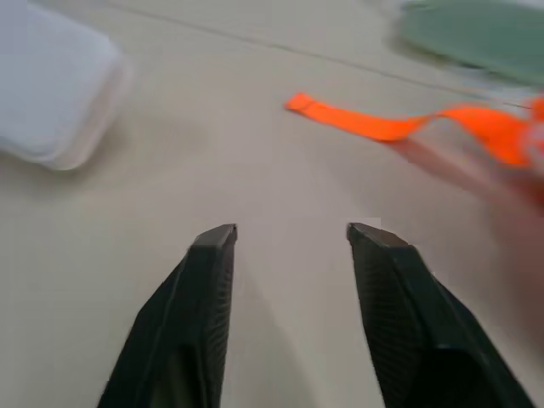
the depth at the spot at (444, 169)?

Approx. 220 millimetres

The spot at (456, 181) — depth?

Approx. 214 millimetres

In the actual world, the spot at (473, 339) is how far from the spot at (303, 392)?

Approx. 59 millimetres

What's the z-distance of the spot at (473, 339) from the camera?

Approx. 58 millimetres

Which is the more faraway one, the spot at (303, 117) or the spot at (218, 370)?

The spot at (303, 117)

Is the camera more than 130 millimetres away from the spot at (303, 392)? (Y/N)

N

